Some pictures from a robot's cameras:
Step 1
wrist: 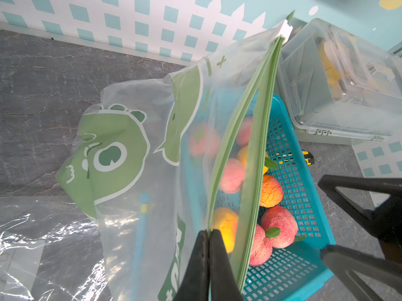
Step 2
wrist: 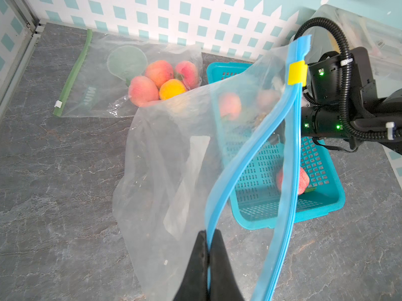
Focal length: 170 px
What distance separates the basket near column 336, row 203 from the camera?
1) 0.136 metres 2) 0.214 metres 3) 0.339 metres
3

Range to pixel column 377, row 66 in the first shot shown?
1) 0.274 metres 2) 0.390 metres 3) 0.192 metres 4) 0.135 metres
2

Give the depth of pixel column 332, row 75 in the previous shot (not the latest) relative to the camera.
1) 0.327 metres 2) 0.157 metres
1

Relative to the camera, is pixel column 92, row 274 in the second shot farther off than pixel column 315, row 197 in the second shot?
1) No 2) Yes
1

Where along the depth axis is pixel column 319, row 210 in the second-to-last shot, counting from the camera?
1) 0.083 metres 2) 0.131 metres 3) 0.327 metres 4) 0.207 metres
3

